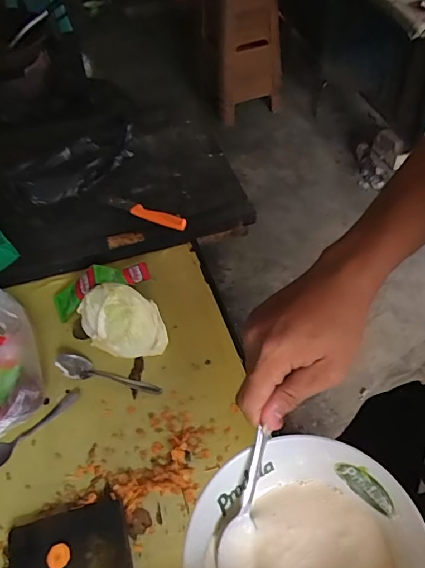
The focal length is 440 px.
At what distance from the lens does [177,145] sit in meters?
1.16

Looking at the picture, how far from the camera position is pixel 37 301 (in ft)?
2.81

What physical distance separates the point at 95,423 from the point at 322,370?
0.46 metres

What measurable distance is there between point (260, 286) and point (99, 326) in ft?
4.27

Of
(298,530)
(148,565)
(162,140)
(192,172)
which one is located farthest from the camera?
(162,140)

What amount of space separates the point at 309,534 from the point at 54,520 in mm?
378

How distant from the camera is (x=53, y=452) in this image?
2.086 feet

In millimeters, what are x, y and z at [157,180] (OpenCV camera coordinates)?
(-131, -245, 1057)

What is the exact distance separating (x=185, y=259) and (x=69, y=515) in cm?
48.6

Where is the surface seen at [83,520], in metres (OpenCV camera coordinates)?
(-0.163, 0.300, 0.555)

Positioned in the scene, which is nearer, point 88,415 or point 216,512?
point 216,512

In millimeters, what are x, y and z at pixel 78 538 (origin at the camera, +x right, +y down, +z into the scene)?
(-165, 314, 541)

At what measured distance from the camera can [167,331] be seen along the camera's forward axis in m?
0.76

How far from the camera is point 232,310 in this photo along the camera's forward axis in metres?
1.86

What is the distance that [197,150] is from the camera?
1.15m

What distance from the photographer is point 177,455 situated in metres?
0.60

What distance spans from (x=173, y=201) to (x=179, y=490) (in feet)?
2.02

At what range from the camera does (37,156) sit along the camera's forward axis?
3.380ft

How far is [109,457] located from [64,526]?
101mm

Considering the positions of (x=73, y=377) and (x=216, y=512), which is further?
(x=73, y=377)

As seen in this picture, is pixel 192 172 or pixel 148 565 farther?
pixel 192 172

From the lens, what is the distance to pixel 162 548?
540 millimetres

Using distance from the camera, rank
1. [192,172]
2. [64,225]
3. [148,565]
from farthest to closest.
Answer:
[192,172] > [64,225] > [148,565]
